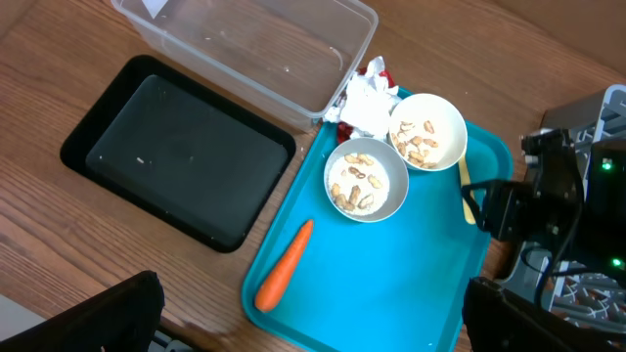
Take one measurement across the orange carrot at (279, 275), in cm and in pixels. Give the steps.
Physical size ≈ 13.6 cm
Edges: (260, 310), (312, 220)
Size in pixels = √((312 - 260)² + (310 - 220)²) = 104 px
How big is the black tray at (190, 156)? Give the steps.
Physical size ≈ 27.2 cm
Edges: (96, 104), (266, 200)
Size in pixels = √((266 - 96)² + (200 - 104)²) = 195 px
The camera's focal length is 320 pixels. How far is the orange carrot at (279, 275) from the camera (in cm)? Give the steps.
Depth = focal length × physical size / size in pixels = 320 × 13.6 / 104 = 41.8 cm
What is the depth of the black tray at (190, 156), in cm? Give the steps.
Depth = focal length × physical size / size in pixels = 320 × 27.2 / 195 = 44.6 cm
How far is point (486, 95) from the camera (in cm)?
54.8
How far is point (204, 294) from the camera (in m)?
0.43
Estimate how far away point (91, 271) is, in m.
0.42
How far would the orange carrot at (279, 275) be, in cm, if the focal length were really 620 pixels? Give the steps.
Depth = focal length × physical size / size in pixels = 620 × 13.6 / 104 = 81.1 cm
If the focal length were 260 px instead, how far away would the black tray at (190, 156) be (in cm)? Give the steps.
Depth = focal length × physical size / size in pixels = 260 × 27.2 / 195 = 36.3 cm
